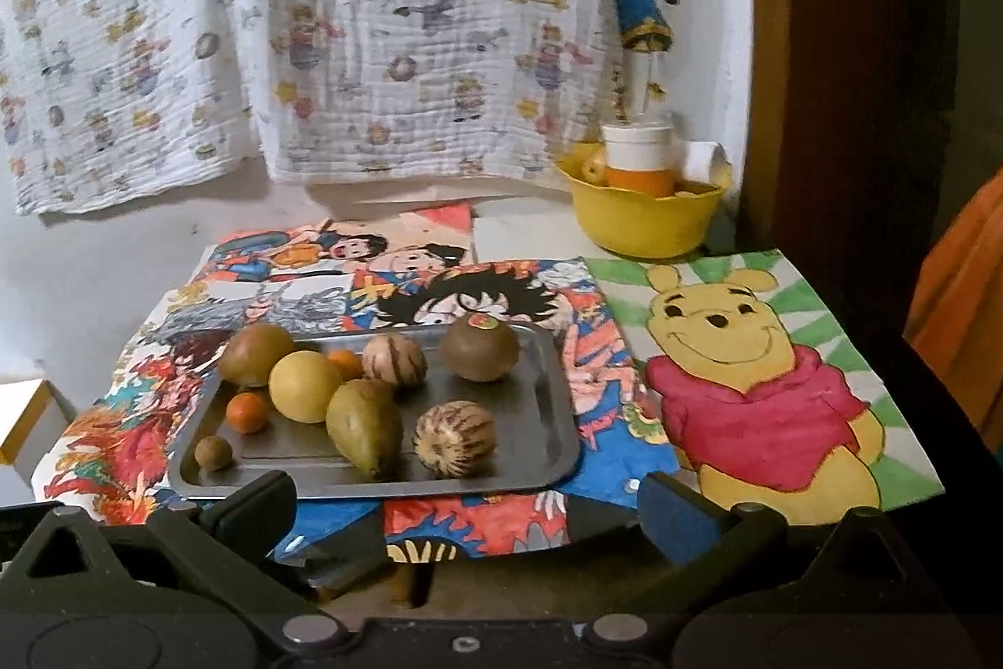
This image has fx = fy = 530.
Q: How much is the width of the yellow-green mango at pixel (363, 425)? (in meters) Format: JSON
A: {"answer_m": 0.052}
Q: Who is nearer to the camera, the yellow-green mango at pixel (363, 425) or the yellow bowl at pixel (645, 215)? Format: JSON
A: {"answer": "yellow-green mango"}
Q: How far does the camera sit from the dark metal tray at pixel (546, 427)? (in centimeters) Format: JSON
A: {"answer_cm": 38.3}
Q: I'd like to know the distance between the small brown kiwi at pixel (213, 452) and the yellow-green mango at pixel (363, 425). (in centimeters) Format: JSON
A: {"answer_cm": 12.7}
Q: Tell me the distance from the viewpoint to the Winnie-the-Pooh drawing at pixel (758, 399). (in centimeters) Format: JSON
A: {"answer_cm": 39.1}
